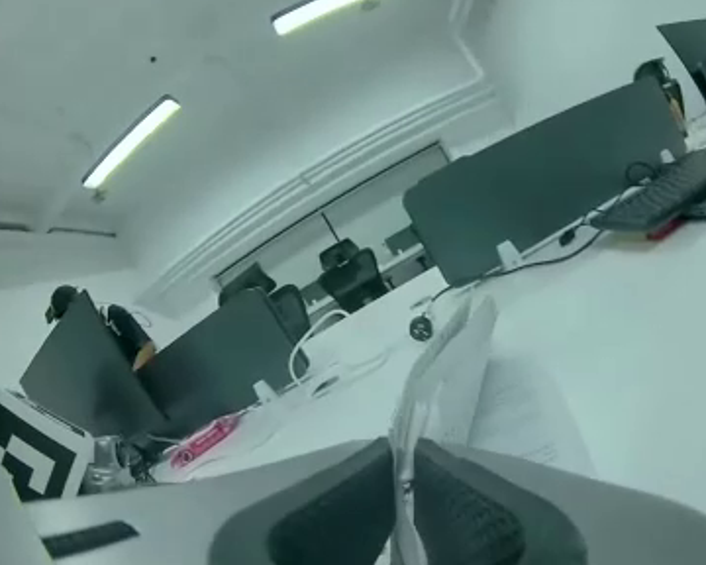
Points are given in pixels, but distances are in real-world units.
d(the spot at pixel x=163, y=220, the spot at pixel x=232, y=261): 1.01 m
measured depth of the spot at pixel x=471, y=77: 2.82 m
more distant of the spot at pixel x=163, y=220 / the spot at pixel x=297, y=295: The spot at pixel x=163, y=220
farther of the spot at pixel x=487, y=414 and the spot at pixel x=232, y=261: The spot at pixel x=232, y=261
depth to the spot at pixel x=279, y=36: 2.53 m
